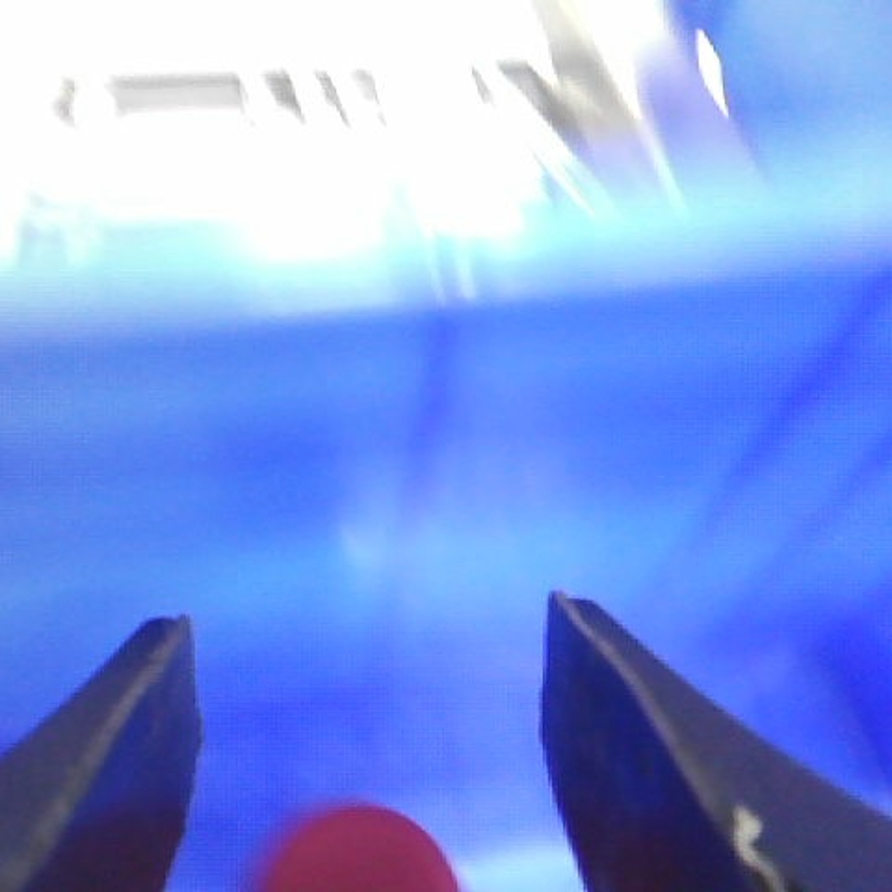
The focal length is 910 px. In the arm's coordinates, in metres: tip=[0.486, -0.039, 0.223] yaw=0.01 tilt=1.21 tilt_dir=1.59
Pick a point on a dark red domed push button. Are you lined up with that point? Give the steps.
Dark red domed push button: at (350, 846)
Where the gripper would land if lowered straight down: (385, 881)
Gap right in the picture ≈ -0.006 m
Gap up in the picture ≈ 0.007 m
Picture right, in the arm's axes = (cos(yaw), sin(yaw)) = (cos(0.01), sin(0.01)) = (1.000, 0.010)
Picture up, in the arm's axes = (-sin(yaw), cos(yaw)) = (-0.010, 1.000)
Move = gap right × picture right + gap up × picture up = -0.006 × (1.000, 0.010) + 0.007 × (-0.010, 1.000) = (-0.006, 0.007) m
Goal = tip + move = (0.486, -0.039) + (-0.006, 0.007) = (0.480, -0.032) m
Length of the move = √((-0.006)² + 0.007²) = 0.009 m
Lined up (within 0.02 m)? 0.009 < 0.02, so yes
